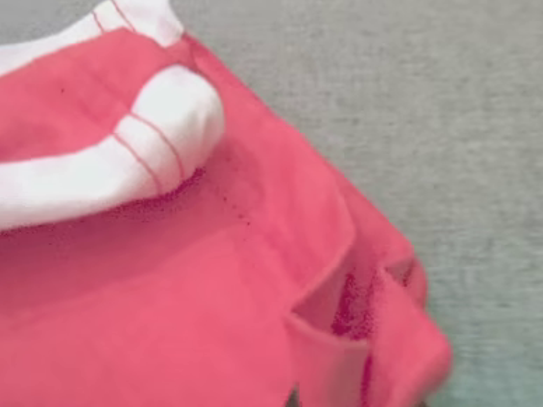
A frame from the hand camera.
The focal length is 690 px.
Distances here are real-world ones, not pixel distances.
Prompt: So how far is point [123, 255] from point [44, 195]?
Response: 1.6 cm.

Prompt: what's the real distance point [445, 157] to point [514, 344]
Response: 4.3 cm.

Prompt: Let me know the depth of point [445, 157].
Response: 13.5 cm.

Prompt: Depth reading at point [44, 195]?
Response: 11.9 cm.

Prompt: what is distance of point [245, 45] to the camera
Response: 16.7 cm.

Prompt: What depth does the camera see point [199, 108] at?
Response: 12.8 cm.

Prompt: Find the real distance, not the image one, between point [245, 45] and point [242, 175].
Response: 4.8 cm.

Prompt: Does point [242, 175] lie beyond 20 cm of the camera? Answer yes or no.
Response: No.

